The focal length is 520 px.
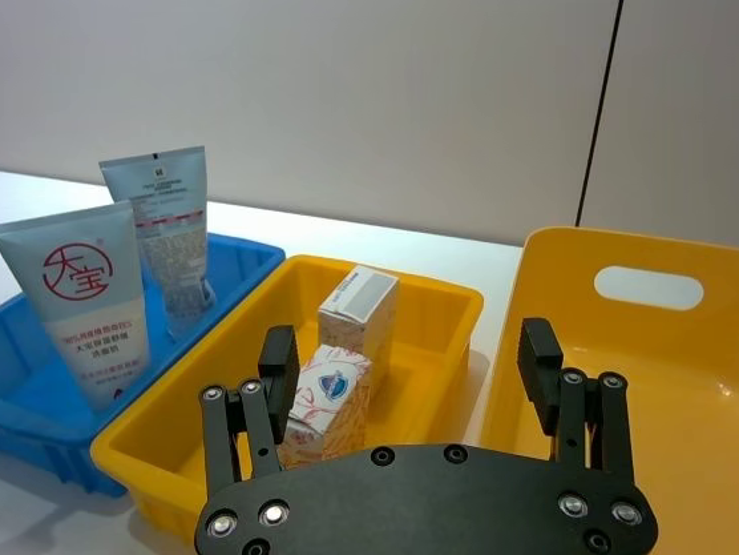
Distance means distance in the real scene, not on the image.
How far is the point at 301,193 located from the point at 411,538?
24.37 inches

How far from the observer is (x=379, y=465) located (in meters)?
0.12

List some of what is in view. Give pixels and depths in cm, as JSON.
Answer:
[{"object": "big yellow bin", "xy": [705, 401], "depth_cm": 40.4}, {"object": "back box", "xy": [356, 309], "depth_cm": 32.8}, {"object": "red circle logo", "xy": [77, 272], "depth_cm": 31.4}]

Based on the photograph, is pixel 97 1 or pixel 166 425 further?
pixel 97 1

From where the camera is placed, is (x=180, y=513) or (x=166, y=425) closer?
(x=180, y=513)

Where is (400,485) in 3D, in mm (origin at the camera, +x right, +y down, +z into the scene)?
(7, 46, 115)

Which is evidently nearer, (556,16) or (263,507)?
(263,507)

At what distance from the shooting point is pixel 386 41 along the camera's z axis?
1.778 ft

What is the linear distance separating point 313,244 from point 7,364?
12.71 inches

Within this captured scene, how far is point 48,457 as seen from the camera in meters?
0.35

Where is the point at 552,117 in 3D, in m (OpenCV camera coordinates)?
(0.188, -0.164, 0.528)

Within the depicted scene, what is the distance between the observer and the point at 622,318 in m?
0.43

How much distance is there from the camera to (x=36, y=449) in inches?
14.04

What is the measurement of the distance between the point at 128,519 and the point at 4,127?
0.70 metres

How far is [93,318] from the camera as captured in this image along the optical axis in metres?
0.33

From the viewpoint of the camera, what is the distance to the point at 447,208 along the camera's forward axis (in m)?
0.63

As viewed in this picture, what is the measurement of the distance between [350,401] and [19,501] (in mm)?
252

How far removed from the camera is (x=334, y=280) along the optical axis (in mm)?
463
